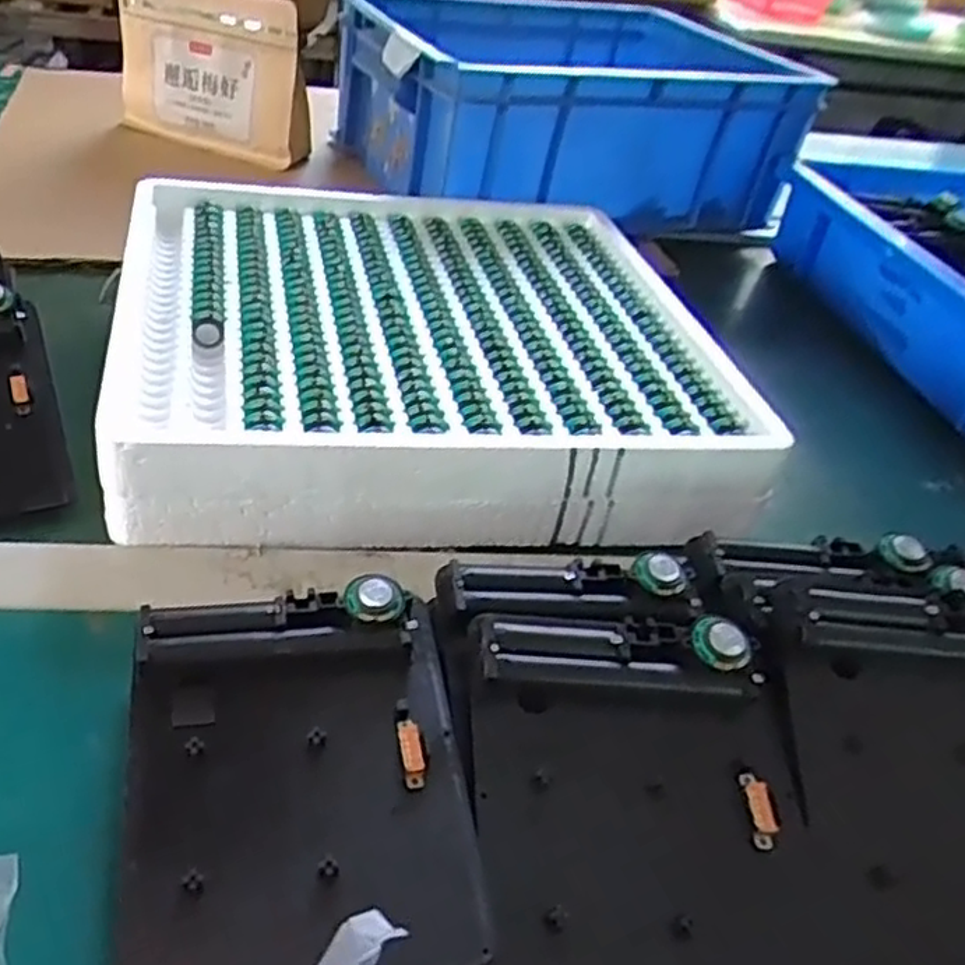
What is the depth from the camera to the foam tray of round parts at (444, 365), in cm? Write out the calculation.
Edges: (93, 421), (795, 439)
Physical span across the line of sight: about 40.7 cm
Span in pixels = sqrt((795 - 93)^2 + (439 - 421)^2) = 702 px
Focal length: about 880 px
Distance = focal length * physical span / span in pixels = 880 * 40.7 / 702 = 51.0 cm
